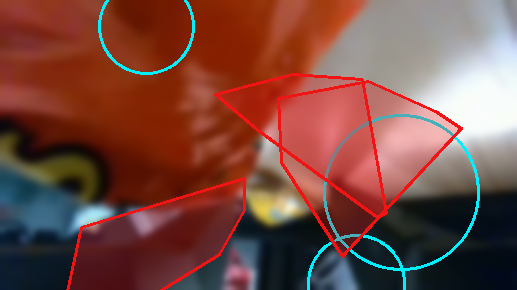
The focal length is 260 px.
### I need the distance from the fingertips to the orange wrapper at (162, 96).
Right now, the orange wrapper at (162, 96) is 7.8 cm from the gripper tips.

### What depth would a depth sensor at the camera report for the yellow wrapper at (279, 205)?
The distance between the camera and the yellow wrapper at (279, 205) comes out to 11.5 cm.

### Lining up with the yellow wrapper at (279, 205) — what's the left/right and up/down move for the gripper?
The gripper is lined up with the yellow wrapper at (279, 205) once it moves 0.4 cm to the left and 0.9 cm down.

